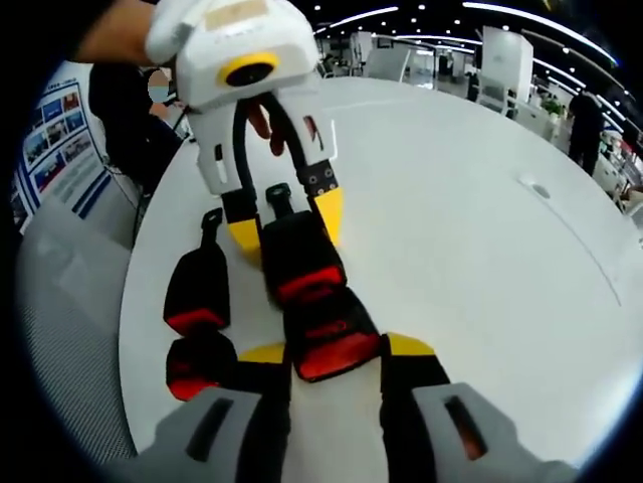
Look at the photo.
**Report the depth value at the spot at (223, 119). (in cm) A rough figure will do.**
10 cm

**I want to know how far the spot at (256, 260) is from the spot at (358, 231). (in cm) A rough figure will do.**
9 cm

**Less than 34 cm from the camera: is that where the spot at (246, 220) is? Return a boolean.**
true

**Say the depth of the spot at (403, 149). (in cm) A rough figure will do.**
29 cm

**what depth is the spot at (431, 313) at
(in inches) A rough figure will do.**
5 in

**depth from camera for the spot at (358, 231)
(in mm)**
188 mm

